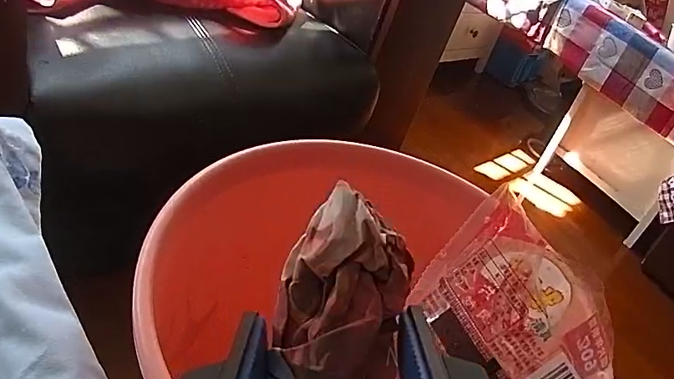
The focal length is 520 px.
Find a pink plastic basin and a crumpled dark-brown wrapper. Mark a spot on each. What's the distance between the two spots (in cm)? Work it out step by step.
Pink plastic basin: at (206, 207), depth ≈ 24.1 cm
Crumpled dark-brown wrapper: at (342, 295), depth ≈ 11.0 cm
Difference in the image plane ≈ 6.5 cm
Depth difference = 24.1 - 11.0 = 13.1 cm
Straight-line distance = √(difference in the image plane² + depth difference²) = √(6.5² + 13.1²) = 14.6 cm
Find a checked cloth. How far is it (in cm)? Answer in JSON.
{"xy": [631, 47], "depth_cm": 113.1}
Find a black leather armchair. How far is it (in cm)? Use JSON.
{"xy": [190, 47], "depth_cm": 67.6}
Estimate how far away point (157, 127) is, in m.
0.616
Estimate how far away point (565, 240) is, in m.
1.262
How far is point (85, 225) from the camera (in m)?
0.633
